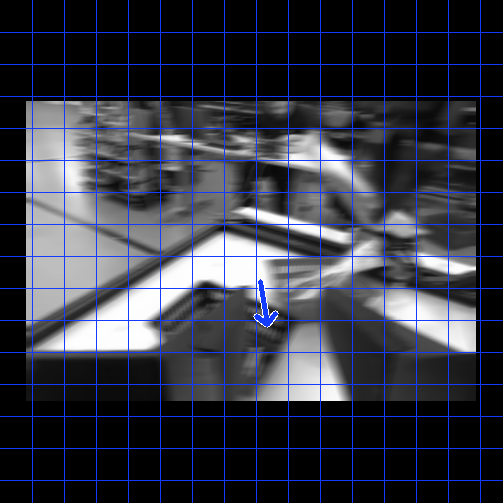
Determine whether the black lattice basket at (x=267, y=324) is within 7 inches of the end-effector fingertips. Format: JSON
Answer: {"estimate": false}
